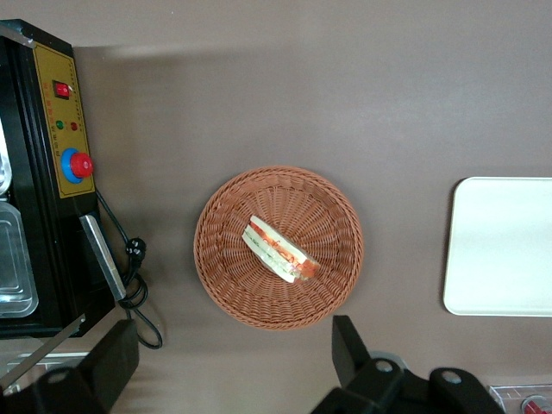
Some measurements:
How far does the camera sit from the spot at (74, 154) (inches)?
21.7 in
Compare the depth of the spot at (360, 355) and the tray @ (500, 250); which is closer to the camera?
the spot at (360, 355)
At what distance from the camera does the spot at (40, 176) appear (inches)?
19.0 in
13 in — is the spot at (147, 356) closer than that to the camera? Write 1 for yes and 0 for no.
0
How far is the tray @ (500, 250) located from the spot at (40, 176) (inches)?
30.9 in
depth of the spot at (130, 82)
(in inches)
23.3 in
